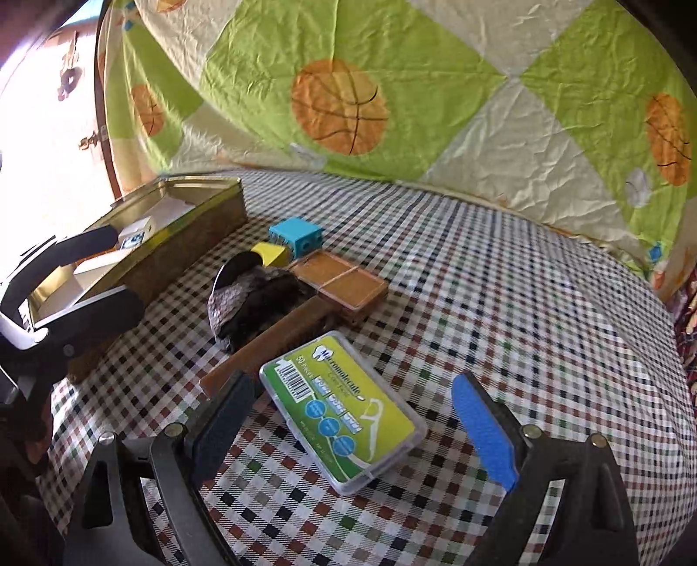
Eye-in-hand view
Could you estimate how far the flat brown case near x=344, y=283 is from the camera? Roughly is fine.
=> 8 in
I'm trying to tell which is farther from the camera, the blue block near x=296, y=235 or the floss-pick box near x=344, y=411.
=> the blue block
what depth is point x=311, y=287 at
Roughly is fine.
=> 7 in
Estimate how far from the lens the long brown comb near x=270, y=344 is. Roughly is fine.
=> 6 in
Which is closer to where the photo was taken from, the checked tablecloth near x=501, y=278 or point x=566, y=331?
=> point x=566, y=331
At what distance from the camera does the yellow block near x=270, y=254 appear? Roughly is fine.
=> 8 in
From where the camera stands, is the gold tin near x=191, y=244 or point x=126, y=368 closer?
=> point x=126, y=368
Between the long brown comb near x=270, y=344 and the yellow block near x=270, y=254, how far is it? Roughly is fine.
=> 4 in
